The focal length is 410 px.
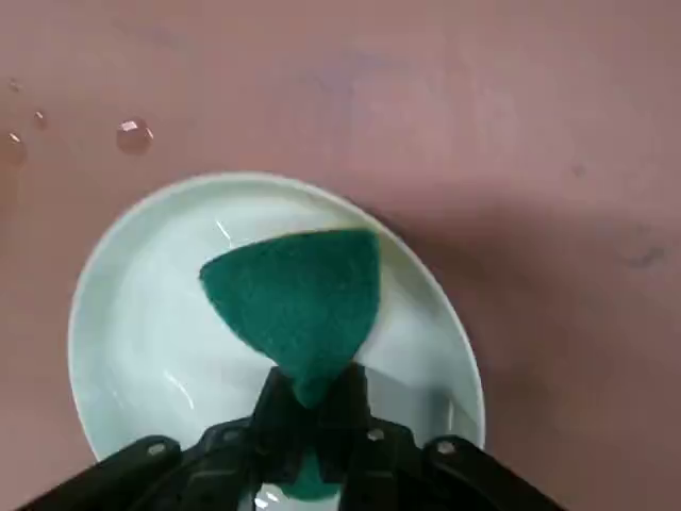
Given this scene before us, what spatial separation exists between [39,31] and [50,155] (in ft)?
0.181

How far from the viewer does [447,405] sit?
15.7 centimetres

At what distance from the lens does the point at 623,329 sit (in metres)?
0.142

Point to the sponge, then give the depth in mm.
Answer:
(295,299), 132 mm

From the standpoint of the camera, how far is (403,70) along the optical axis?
0.482 feet

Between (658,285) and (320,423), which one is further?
(658,285)

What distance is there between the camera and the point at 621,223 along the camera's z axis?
13.6cm

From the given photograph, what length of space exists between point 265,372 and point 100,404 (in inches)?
3.41

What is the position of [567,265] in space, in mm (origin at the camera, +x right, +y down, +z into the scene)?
(78, 2, 143)

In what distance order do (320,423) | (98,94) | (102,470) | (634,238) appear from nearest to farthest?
(102,470)
(320,423)
(634,238)
(98,94)

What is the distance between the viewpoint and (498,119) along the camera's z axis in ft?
0.463

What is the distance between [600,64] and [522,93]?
0.94 inches

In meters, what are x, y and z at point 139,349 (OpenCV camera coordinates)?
(-0.099, 0.044, 0.198)

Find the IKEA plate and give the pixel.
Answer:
(129, 320)

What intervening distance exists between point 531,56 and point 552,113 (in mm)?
20

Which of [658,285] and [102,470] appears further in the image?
[658,285]

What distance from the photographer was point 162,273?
18.7 centimetres

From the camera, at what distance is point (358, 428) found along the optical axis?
10.7 centimetres

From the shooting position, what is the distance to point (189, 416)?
0.649 ft
